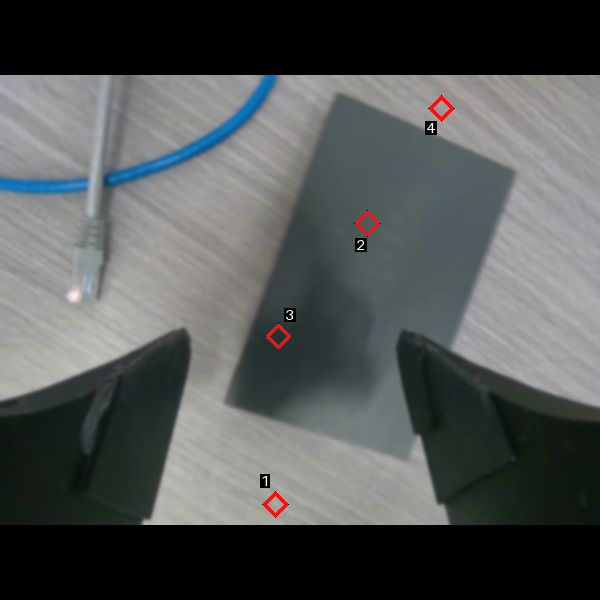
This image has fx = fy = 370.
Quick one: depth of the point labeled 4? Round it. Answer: 0.20 metres
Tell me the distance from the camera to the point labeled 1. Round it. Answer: 0.21 metres
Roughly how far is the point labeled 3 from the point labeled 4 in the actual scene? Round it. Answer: 0.15 metres
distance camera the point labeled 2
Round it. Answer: 0.18 metres
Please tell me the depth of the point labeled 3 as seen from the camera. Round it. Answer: 0.18 metres
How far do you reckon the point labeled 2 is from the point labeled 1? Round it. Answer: 0.16 metres
